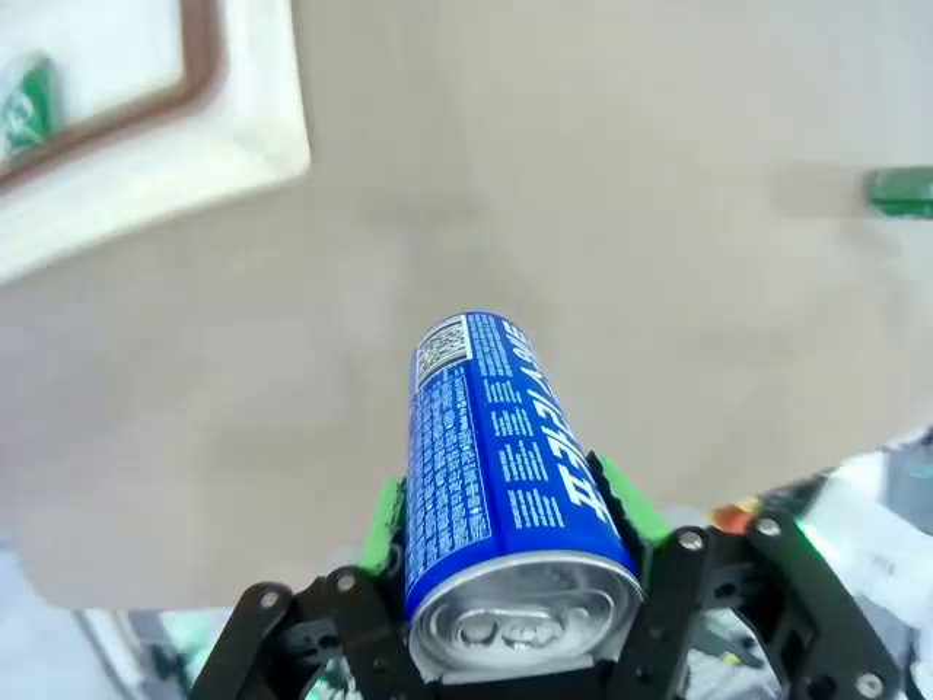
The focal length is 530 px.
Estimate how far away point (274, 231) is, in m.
0.359
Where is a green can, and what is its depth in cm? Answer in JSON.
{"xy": [895, 190], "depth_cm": 35.8}
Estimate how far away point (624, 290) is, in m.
0.402
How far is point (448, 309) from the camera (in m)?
0.388
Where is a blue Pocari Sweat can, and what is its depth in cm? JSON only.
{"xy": [519, 568], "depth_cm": 9.3}
